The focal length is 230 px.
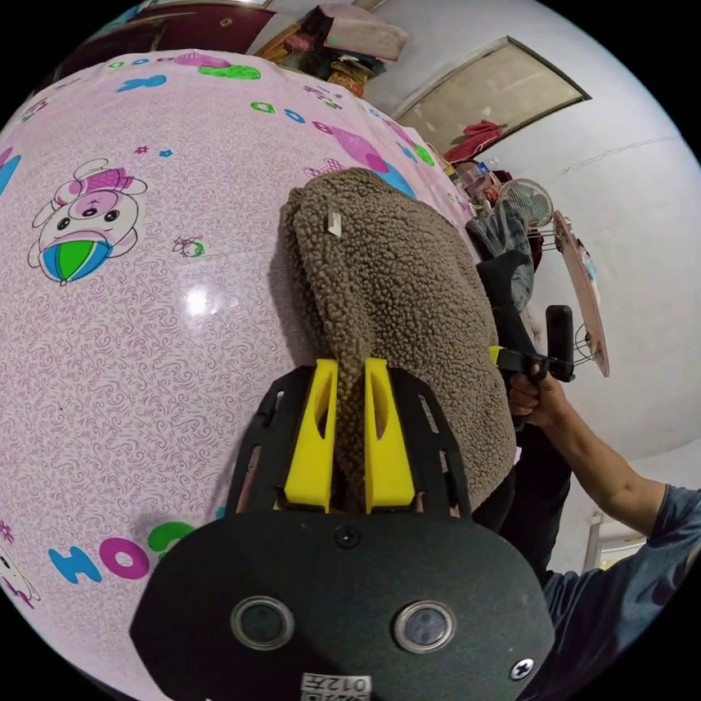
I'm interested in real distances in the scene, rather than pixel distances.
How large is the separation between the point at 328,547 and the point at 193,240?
19.7cm

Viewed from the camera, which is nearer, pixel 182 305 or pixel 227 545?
pixel 227 545

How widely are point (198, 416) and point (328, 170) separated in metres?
0.32

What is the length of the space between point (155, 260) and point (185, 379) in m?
0.09

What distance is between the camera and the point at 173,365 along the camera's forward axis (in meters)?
0.12

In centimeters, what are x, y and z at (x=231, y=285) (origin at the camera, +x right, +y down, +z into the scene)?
(-8.6, -4.9, 15.2)

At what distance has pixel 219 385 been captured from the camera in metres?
0.13

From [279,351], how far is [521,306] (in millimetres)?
789

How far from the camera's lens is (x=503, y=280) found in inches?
17.97

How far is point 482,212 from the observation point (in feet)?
2.67

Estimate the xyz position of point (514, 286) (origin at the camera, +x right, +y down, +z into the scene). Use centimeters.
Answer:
(52.9, -21.0, 62.3)

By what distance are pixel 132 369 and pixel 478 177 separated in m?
1.33

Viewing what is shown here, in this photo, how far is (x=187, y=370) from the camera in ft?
0.40

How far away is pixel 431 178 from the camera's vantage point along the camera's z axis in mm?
568

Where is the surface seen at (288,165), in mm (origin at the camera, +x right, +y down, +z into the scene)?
(-70, -218, 215)

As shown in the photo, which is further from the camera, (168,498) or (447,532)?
(168,498)

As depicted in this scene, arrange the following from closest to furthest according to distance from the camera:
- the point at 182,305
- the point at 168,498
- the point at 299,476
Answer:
the point at 299,476 → the point at 168,498 → the point at 182,305

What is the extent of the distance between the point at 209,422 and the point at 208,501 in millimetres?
53

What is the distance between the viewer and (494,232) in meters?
0.66

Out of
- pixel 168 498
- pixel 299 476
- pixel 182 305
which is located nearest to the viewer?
pixel 299 476

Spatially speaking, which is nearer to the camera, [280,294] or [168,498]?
[168,498]

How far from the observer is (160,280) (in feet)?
0.39

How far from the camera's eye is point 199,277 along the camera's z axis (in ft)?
0.45
